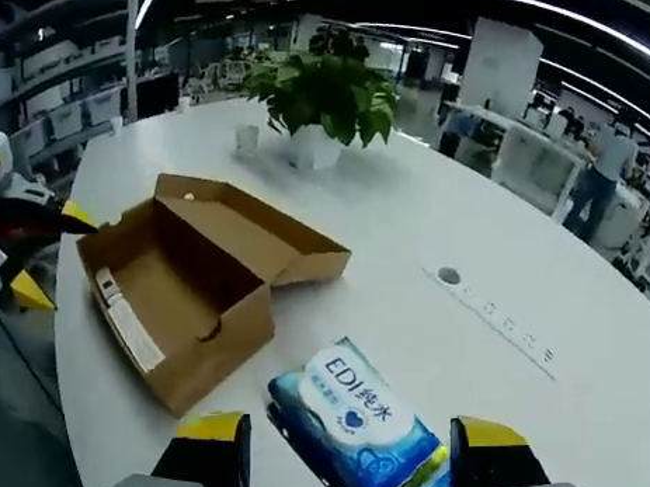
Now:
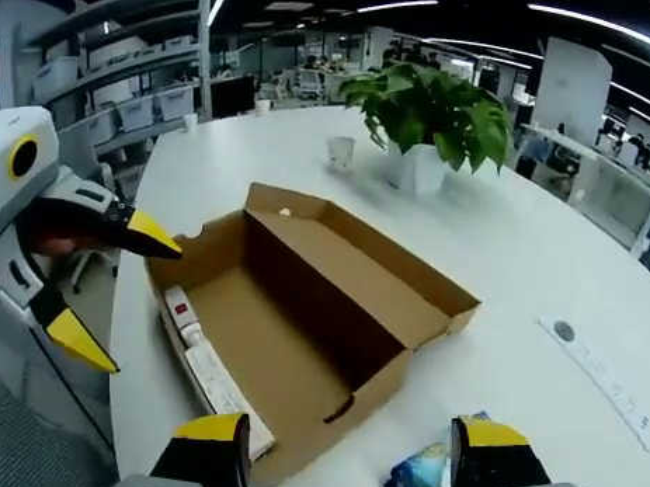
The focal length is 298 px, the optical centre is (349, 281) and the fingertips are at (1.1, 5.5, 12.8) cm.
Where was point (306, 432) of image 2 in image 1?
[189, 352]
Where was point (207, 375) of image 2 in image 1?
[123, 323]
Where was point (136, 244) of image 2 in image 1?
[69, 225]
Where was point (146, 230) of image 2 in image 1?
[74, 214]
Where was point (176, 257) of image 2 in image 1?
[94, 232]
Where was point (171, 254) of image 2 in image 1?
[92, 230]
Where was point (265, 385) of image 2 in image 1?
[164, 325]
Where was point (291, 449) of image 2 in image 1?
[181, 370]
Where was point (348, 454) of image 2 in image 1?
[242, 384]
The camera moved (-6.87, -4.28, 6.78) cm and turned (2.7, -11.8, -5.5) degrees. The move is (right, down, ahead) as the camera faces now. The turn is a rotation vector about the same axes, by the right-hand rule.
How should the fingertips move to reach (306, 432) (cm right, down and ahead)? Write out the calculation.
In image 1: (189, 352)
Lens distortion: too large to triangulate
Depth ≈ 17.7 cm
Right of the camera ≈ -2.8 cm
Down from the camera ≈ 10.0 cm
Offset = (right, down, depth) - fingertips = (-2.8, 10.0, 17.7) - (1.1, 5.5, 12.8) = (-3.9, 4.5, 4.9) cm
Between the fingers? no
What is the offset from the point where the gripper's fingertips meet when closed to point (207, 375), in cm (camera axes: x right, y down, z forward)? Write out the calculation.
In image 1: (123, 323)
Lens distortion: too large to triangulate
Depth ≈ 22.0 cm
Right of the camera ≈ -11.9 cm
Down from the camera ≈ 7.9 cm
Offset = (right, down, depth) - fingertips = (-11.9, 7.9, 22.0) - (1.1, 5.5, 12.8) = (-13.0, 2.4, 9.2) cm
Between the fingers? no
